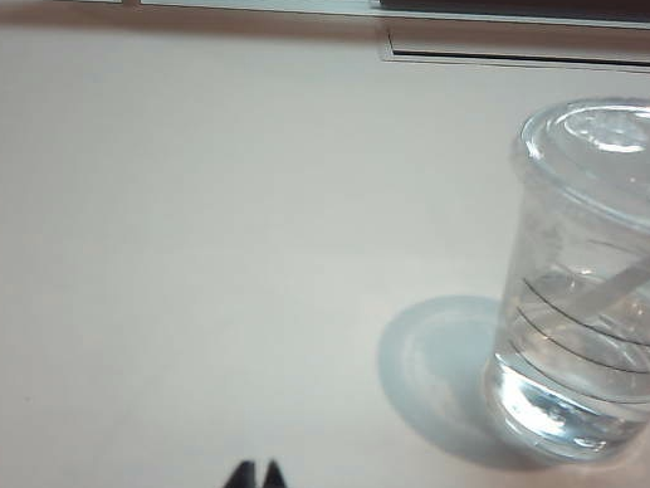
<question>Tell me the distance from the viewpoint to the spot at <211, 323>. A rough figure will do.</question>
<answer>About 0.29 metres.</answer>
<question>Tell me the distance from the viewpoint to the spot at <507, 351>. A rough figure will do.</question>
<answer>About 0.23 metres.</answer>
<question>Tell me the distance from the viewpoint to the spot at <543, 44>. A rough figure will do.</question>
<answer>About 0.65 metres.</answer>
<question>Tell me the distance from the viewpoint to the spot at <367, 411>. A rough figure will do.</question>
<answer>About 0.25 metres.</answer>
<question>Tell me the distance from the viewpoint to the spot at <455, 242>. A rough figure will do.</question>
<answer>About 0.35 metres.</answer>
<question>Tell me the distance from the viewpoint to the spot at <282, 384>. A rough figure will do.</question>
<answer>About 0.26 metres.</answer>
